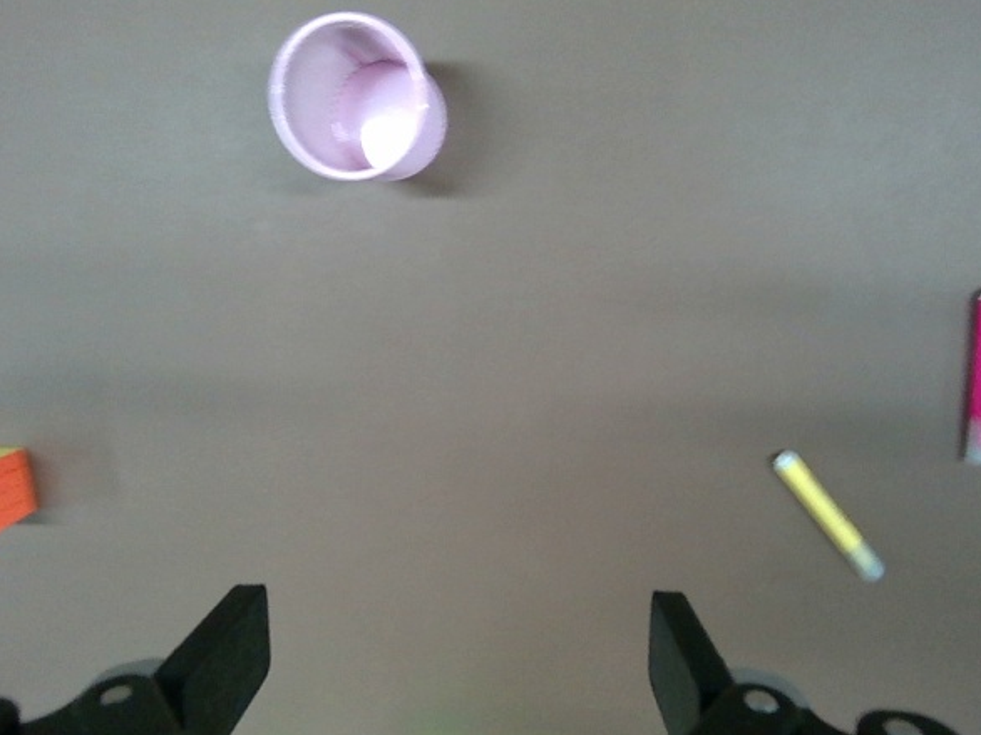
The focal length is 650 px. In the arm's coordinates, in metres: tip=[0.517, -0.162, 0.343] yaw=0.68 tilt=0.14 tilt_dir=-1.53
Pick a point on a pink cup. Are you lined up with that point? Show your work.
Pink cup: at (355, 106)
Where the gripper would land: (523, 374)
Offset right in the image: about -0.117 m
Offset up in the image: about 0.196 m
Image right, in the arm's axes = (cos(yaw), sin(yaw)) = (cos(0.68), sin(0.68)) = (0.778, 0.629)
Image up, in the arm's axes = (-sin(yaw), cos(yaw)) = (-0.629, 0.778)
Move = offset right * image right + offset up * image up = -0.117 * (0.778, 0.629) + 0.196 * (-0.629, 0.778) = (-0.214, 0.079) m
Target = tip + move = (0.517, -0.162) + (-0.214, 0.079) = (0.303, -0.083) m
Length of the move = sqrt((-0.214)^2 + 0.079^2) = 0.228 m
Lined up (within 0.02 m)? 0.228 >= 0.02, so no
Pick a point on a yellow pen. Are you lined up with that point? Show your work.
Yellow pen: at (790, 467)
Where the gripper would land: (523, 374)
Offset right in the image: about 0.206 m
Offset up in the image: about -0.074 m
Image right, in the arm's axes = (cos(yaw), sin(yaw)) = (cos(0.68), sin(0.68)) = (0.778, 0.629)
Image up, in the arm's axes = (-sin(yaw), cos(yaw)) = (-0.629, 0.778)
Move = offset right * image right + offset up * image up = 0.206 * (0.778, 0.629) + (-0.074) * (-0.629, 0.778) = (0.207, 0.072) m
Target = tip + move = (0.517, -0.162) + (0.207, 0.072) = (0.724, -0.090) m
Length of the move = sqrt(0.207^2 + 0.072^2) = 0.219 m
Lined up (within 0.02 m)? 0.219 >= 0.02, so no
